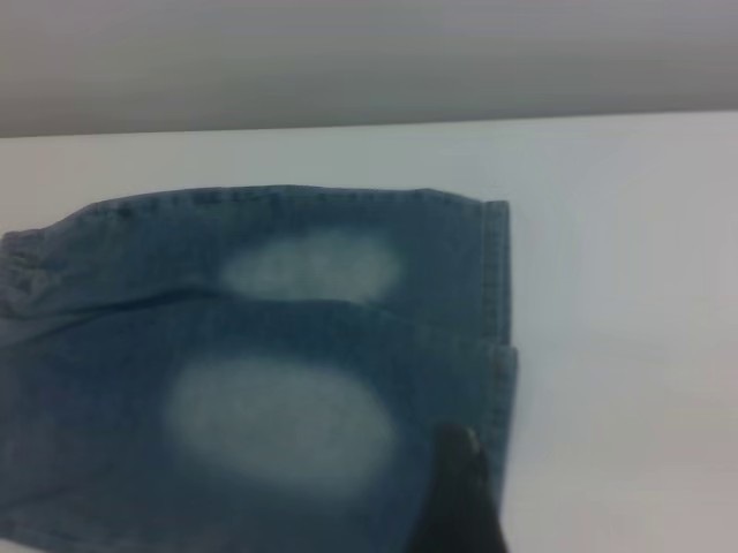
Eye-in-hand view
For this image, determine the depth of point (529, 523). In centimetres, please.
Answer:
9.1 centimeters
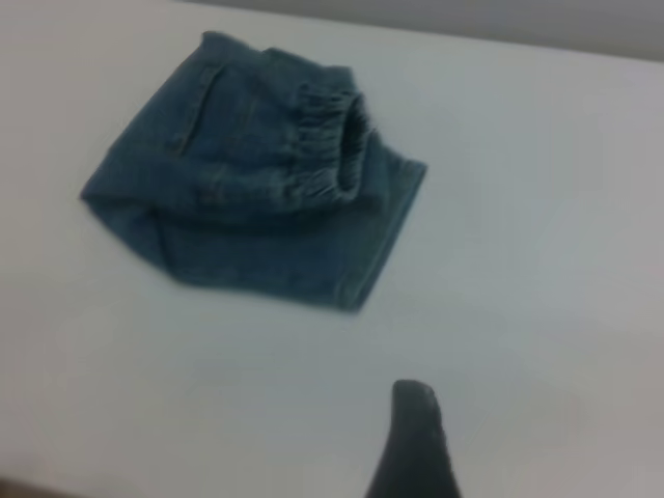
For this image, determine the depth of point (279, 439). In centimetres, please.
Answer:
47.4 centimeters
